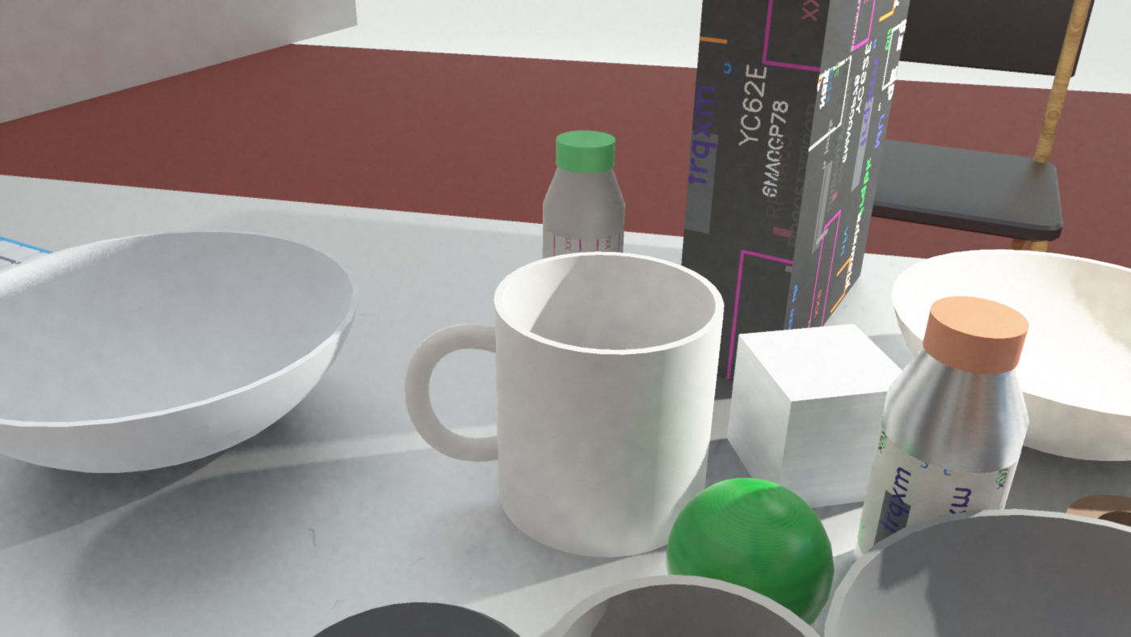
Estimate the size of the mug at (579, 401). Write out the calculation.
Actual span ~ 12.0 cm
Endpoints: (405, 383), (712, 415)
Span in pixels = sqrt((712 - 405)**2 + (415 - 383)**2) = 309 px
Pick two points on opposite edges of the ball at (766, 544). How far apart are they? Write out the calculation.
Actual span ~ 5.3 cm
Endpoints: (678, 513), (833, 569)
Span in pixels = sqrt((833 - 678)**2 + (569 - 513)**2) = 165 px
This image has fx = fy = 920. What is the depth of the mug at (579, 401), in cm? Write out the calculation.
Depth = focal length * actual span / span in pixels = 920 * 12.0 / 309 = 35.7 cm
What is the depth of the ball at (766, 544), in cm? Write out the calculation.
Depth = focal length * actual span / span in pixels = 920 * 5.3 / 165 = 29.6 cm
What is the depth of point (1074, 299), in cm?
49.9
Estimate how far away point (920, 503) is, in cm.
31.2
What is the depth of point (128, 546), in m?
0.362
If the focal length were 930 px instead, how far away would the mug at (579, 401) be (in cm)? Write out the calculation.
Depth = focal length * actual span / span in pixels = 930 * 12.0 / 309 = 36.1 cm
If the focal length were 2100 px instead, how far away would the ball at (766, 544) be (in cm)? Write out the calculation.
Depth = focal length * actual span / span in pixels = 2100 * 5.3 / 165 = 67.5 cm
